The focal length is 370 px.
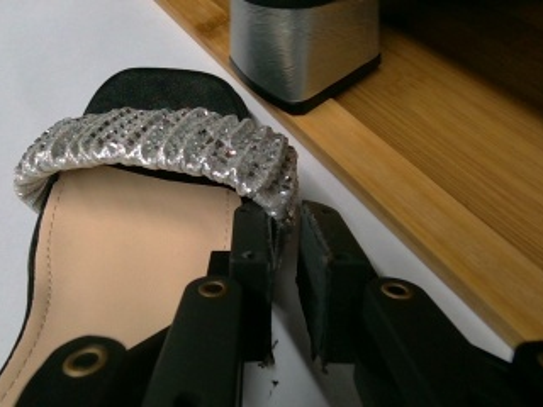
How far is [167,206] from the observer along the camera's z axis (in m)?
0.12

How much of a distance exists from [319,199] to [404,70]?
0.248 ft

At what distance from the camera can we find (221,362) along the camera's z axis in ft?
0.17

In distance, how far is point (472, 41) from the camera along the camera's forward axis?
174 millimetres

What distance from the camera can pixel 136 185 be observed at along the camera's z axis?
0.393 ft

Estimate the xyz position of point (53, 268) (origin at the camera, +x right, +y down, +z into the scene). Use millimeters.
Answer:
(-64, 19, 103)

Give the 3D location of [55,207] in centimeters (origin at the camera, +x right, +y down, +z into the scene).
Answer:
(-6.8, 0.1, 11.2)

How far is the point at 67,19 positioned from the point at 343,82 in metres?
0.19

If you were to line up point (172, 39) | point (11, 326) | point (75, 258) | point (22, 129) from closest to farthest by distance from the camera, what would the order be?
point (75, 258), point (11, 326), point (22, 129), point (172, 39)

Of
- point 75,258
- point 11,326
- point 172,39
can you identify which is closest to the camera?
point 75,258

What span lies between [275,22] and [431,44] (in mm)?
87

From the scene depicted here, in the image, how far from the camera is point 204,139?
9.2 centimetres

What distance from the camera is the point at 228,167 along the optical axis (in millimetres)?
90

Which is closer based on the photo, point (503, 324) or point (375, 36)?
point (503, 324)

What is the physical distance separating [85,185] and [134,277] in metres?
0.04

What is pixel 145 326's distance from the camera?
96 mm

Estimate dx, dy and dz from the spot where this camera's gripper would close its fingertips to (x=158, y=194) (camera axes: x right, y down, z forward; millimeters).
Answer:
(-39, -10, 7)

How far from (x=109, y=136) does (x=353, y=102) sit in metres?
0.11

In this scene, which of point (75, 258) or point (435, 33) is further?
point (435, 33)

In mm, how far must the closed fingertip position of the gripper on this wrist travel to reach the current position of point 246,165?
28

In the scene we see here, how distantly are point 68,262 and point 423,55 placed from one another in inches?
6.62

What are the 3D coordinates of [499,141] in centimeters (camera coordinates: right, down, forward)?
(8.6, -2.3, 14.4)

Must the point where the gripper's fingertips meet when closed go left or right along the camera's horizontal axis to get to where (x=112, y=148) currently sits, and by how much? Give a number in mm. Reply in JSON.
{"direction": "left", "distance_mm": 41}

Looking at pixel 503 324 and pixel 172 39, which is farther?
pixel 172 39

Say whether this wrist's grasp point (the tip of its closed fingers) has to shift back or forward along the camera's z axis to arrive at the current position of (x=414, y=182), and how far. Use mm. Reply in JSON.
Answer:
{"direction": "forward", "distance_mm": 19}

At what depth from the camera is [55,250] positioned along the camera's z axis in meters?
0.11

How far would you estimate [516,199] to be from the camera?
13.1cm
